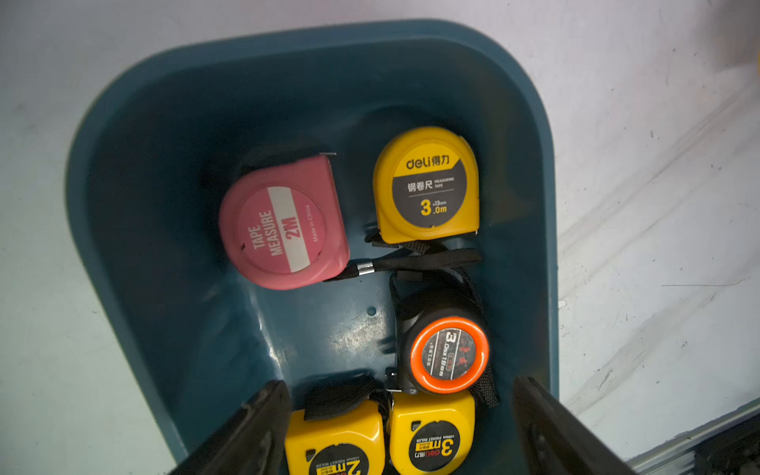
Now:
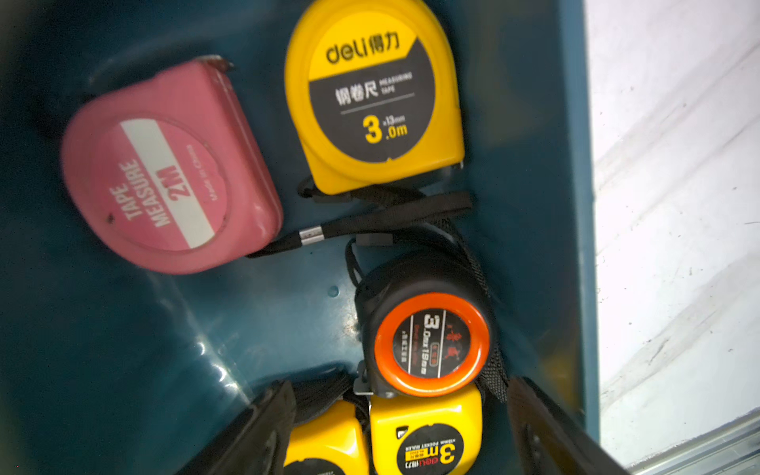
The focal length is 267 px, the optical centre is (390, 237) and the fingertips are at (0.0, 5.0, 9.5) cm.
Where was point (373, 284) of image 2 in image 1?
[409, 307]
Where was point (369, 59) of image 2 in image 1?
[430, 168]
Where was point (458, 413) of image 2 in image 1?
[458, 414]
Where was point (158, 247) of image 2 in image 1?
[269, 269]
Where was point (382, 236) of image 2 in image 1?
[415, 274]
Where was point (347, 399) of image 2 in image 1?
[372, 398]
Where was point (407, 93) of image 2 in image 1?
[449, 188]
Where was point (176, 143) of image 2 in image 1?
[300, 203]
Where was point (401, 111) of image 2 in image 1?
[444, 198]
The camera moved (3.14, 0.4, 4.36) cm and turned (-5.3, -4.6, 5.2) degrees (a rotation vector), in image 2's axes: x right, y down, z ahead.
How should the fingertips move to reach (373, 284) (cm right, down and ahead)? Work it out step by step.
Match in image 1: (409, 307)
Lens distortion: small
Corrected for the turn = (409, 307) rotated by (5.3, 4.6, -5.2) degrees = (435, 279)
Disparity in x = 435 - 373 = 62 px
Pixels from centre = 435 - 390 = 45 px
Depth = (focal length · move right - pixels from centre · move ahead) / disparity = (267 · 3.14 - 45 · 4.36) / 62 = (838.38 - 196.2) / 62 = 642.18 / 62 = 10.4 cm
Right of the camera = (x - centre x) · depth / focal length = (373 - 390) · 10.4 / 267 = -0.7 cm
Down from the camera = (y - centre y) · depth / focal length = (284 - 237) · 10.4 / 267 = 1.8 cm
From the fingertips = (right, down, depth) - fingertips = (-0.7, 1.8, 10.4) - (0.0, 5.0, 9.5) = (-0.7, -3.2, 0.9) cm
Between the fingers? no
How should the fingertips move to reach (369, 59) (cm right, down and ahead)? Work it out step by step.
Match in image 1: (430, 168)
Lens distortion: small
Corrected for the turn = (430, 168) rotated by (5.3, 4.6, -5.2) degrees = (446, 135)
Disparity in x = 446 - 369 = 77 px
Pixels from centre = 446 - 390 = 56 px
Depth = (focal length · move right - pixels from centre · move ahead) / disparity = (267 · 3.14 - 56 · 4.36) / 77 = (838.38 - 244.16) / 77 = 594.22 / 77 = 7.7 cm
Right of the camera ≈ -0.6 cm
Down from the camera ≈ -4.9 cm
From the fingertips = (right, down, depth) - fingertips = (-0.6, -4.9, 7.7) - (0.0, 5.0, 9.5) = (-0.6, -9.9, -1.8) cm
Between the fingers? no
